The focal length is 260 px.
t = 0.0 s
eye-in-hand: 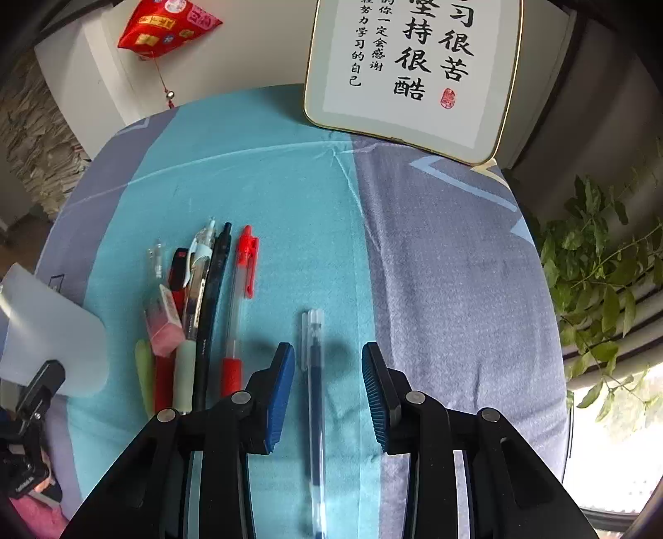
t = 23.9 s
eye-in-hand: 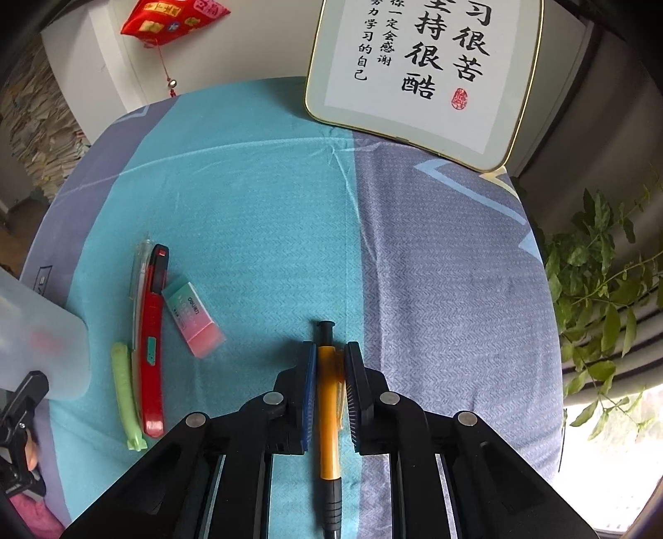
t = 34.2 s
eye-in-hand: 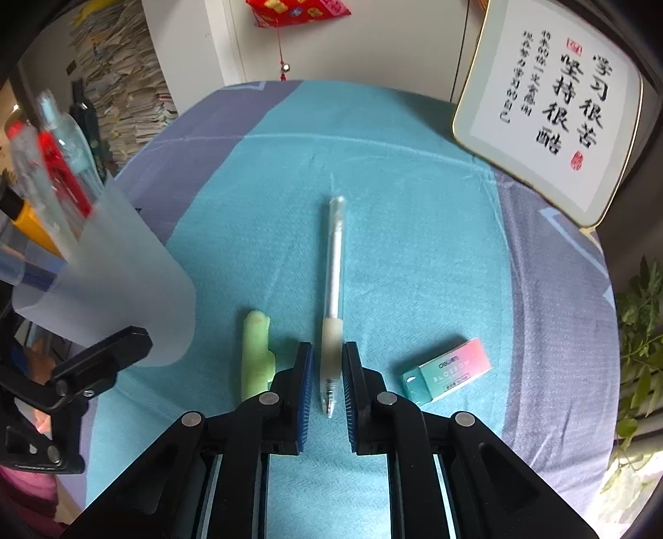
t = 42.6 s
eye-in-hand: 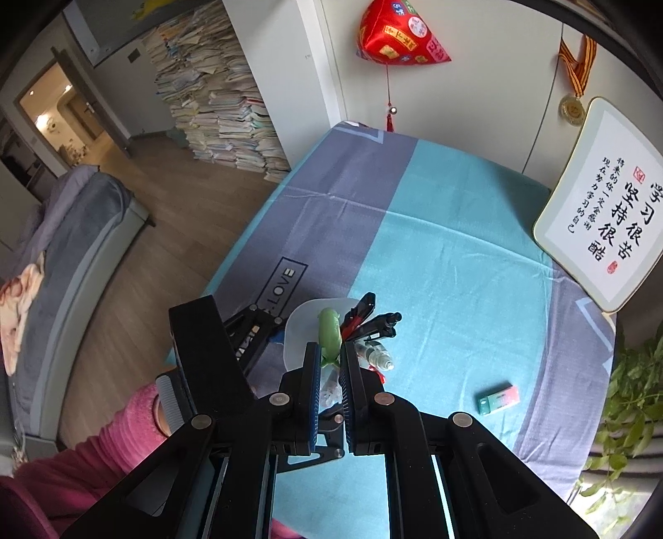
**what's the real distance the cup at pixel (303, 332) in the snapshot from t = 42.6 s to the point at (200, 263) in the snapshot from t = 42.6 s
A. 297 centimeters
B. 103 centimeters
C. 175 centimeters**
B

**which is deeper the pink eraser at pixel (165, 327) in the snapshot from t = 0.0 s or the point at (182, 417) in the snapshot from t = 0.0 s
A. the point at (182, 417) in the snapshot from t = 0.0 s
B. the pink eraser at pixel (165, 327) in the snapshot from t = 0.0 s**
B

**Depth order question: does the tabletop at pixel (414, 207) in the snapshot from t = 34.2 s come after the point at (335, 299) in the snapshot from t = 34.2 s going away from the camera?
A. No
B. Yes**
B

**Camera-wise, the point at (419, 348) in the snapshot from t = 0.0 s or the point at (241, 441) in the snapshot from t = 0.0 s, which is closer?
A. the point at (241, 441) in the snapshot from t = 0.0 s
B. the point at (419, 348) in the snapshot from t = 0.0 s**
A

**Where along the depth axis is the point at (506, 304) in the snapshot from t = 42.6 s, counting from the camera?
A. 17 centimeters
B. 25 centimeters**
B

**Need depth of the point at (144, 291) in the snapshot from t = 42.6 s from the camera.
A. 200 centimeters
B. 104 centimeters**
B

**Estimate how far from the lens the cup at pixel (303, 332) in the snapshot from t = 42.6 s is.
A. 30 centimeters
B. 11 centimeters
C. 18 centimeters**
C

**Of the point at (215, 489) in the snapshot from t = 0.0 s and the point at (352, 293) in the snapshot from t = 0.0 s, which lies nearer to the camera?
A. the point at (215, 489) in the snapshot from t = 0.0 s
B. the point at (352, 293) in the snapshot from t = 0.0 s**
A

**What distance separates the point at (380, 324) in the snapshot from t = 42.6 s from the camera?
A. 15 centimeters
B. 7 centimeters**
A

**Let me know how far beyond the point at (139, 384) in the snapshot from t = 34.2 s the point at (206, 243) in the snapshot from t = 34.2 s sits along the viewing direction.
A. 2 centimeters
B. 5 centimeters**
B

